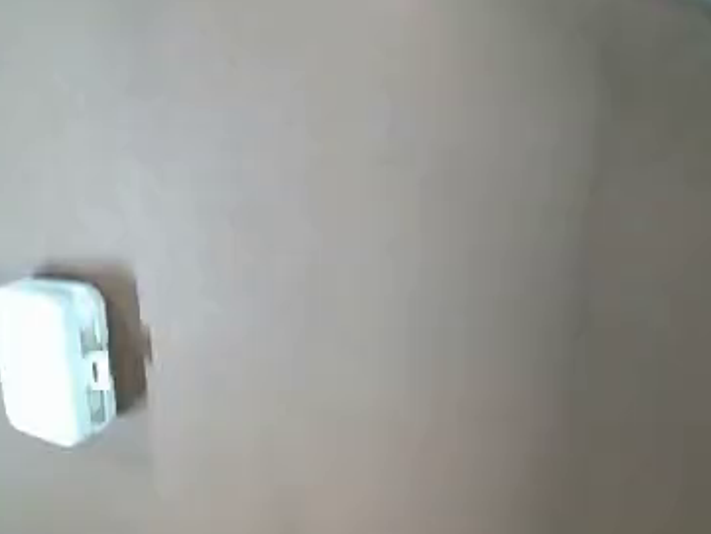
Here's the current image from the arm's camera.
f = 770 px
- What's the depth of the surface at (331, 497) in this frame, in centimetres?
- 53.0 centimetres
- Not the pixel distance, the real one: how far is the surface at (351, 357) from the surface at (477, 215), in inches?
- 4.9 inches
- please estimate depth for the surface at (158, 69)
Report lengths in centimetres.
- 48.1 centimetres
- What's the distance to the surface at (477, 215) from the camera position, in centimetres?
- 45.3 centimetres
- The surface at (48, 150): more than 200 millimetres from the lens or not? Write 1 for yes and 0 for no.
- 1
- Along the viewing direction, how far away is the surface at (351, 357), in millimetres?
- 497 millimetres
